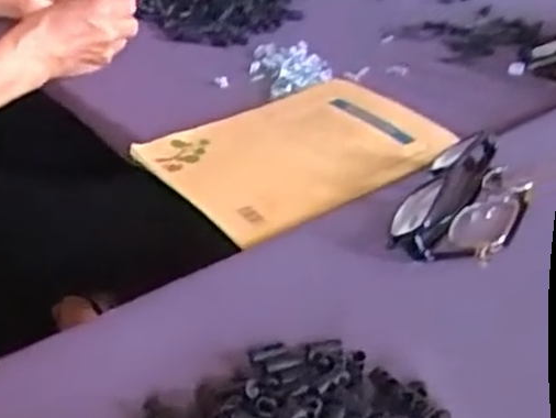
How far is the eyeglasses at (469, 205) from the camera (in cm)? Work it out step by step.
Edges: (495, 141), (408, 255)
Real size ≈ 9.1 cm
Size in pixels = √((495 - 408)² + (255 - 141)²) = 143 px
Focal length ≈ 780 px
Depth = focal length × real size / size in pixels = 780 × 9.1 / 143 = 49.6 cm
